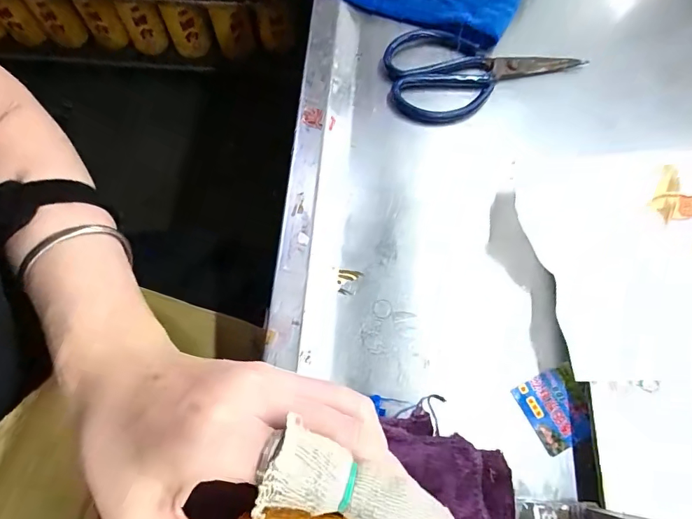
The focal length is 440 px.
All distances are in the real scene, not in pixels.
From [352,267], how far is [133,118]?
124.4cm

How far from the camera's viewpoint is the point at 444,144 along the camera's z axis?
1.199 ft

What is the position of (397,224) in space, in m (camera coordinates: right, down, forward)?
(0.039, -0.027, 0.334)

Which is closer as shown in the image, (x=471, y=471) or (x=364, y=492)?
(x=364, y=492)

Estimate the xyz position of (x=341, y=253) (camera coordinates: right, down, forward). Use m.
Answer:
(-0.003, -0.004, 0.319)

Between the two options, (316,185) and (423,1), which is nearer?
(316,185)

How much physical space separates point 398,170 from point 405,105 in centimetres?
5.8

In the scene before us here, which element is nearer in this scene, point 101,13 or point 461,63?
point 461,63

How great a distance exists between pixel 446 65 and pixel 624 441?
0.316 m

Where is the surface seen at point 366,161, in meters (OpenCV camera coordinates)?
(0.017, -0.079, 0.360)

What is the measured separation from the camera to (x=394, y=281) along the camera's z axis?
31.8 cm

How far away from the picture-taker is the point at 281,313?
0.978 ft

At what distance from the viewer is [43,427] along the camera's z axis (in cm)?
28.1

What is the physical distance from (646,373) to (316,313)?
0.723 feet

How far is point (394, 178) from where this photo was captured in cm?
35.6

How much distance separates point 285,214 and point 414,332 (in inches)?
4.89

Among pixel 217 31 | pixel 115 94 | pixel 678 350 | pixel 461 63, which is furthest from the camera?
pixel 115 94

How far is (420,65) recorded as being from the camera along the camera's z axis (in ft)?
1.262

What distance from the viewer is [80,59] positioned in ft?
3.891

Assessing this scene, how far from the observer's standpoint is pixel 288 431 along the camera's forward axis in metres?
0.163

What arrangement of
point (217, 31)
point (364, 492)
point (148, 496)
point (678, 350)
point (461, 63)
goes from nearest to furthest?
point (364, 492) → point (148, 496) → point (678, 350) → point (461, 63) → point (217, 31)

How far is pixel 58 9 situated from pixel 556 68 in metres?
1.150

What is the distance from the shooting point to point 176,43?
1.114 metres
